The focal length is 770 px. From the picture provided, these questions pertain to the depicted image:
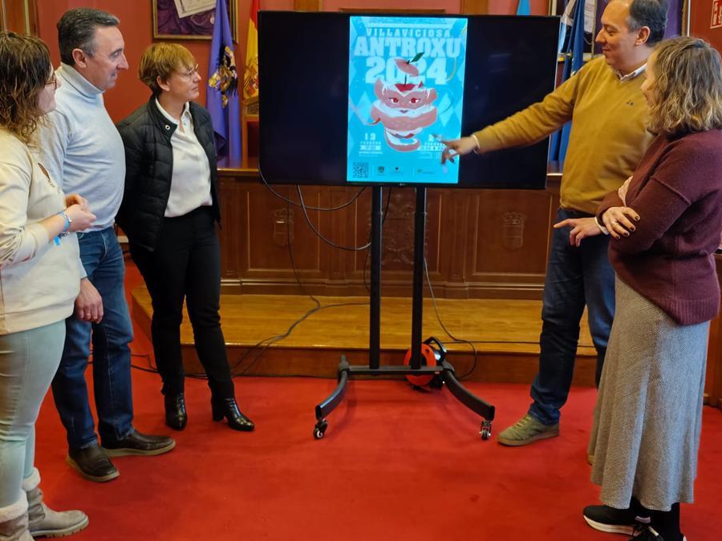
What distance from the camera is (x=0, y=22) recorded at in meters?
4.38

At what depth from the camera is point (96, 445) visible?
2589 mm

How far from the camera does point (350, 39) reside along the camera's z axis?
2840 millimetres

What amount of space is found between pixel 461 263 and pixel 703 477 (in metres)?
1.94

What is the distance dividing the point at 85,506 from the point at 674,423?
1.76 meters

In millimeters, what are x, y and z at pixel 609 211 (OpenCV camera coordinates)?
(631, -149, 1957)

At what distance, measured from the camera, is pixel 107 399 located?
2659 millimetres

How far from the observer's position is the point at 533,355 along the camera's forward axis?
347 cm

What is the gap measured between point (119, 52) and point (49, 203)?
0.70 m

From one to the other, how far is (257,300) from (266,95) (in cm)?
162

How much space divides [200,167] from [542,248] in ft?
7.37

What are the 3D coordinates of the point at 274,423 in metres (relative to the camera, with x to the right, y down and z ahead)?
(-0.34, 0.60, 3.03)

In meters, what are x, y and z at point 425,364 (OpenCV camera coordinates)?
(0.28, 0.41, 3.38)

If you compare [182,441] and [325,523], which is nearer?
[325,523]

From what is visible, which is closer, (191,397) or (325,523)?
(325,523)

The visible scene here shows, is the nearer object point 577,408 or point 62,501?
point 62,501

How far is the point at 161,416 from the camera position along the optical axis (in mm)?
3105

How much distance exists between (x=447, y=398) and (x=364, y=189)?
143 centimetres

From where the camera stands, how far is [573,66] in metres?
5.52

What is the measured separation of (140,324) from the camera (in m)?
4.23

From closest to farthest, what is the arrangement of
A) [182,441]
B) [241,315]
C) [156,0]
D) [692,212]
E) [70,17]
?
[692,212]
[70,17]
[182,441]
[241,315]
[156,0]

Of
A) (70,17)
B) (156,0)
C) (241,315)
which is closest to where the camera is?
(70,17)

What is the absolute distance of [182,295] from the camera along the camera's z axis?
2.81 m
